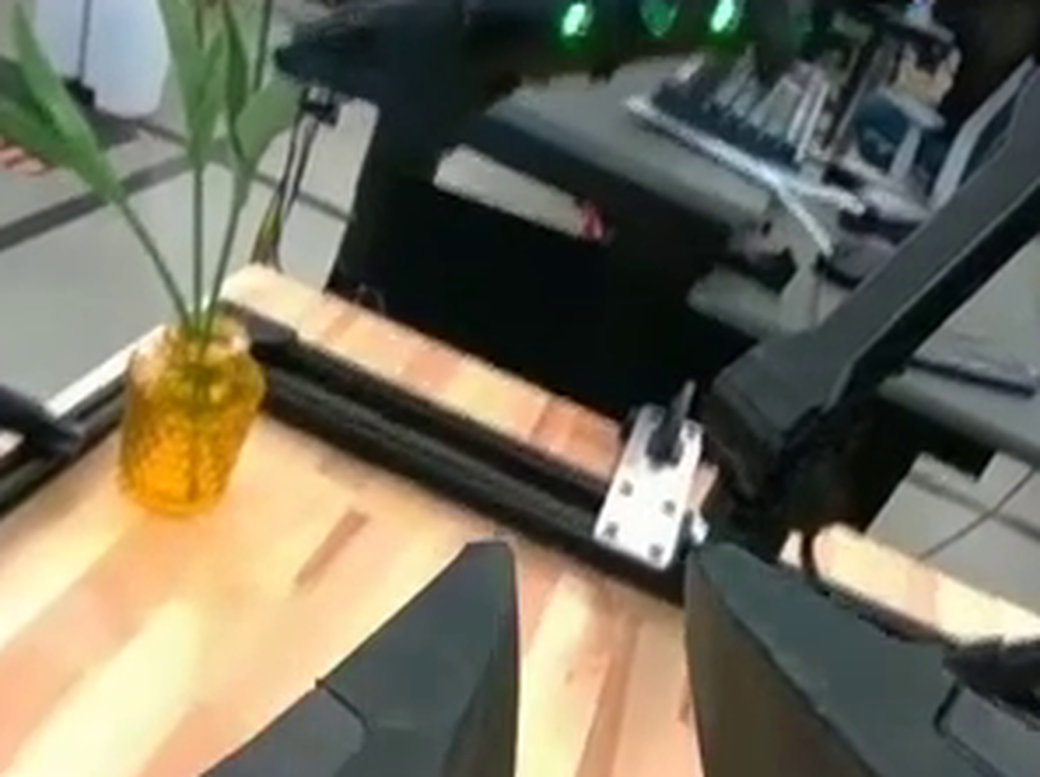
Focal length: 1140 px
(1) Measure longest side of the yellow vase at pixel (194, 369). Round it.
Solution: approx. 10 centimetres
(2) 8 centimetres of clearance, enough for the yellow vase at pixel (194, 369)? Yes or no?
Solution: yes
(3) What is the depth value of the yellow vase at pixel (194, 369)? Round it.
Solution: approx. 60 centimetres
